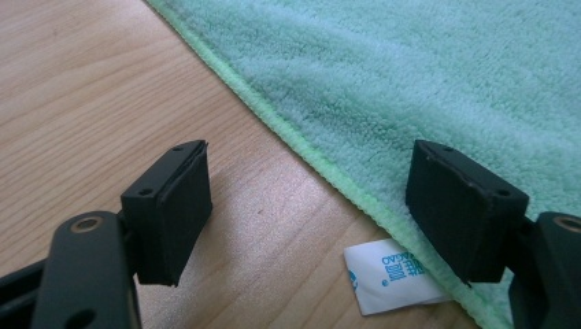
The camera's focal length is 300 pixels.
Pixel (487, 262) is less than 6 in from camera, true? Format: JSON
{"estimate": true}
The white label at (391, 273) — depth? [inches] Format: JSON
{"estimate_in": 3.8}
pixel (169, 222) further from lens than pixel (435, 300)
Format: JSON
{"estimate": false}
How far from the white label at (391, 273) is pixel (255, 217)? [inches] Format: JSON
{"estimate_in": 1.9}
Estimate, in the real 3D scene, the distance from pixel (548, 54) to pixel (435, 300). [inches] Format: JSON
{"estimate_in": 4.3}
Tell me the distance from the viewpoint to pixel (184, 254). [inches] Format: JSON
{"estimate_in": 3.0}
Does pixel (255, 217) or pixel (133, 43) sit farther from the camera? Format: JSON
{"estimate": "pixel (133, 43)"}
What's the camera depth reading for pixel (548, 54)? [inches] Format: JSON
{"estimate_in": 4.7}
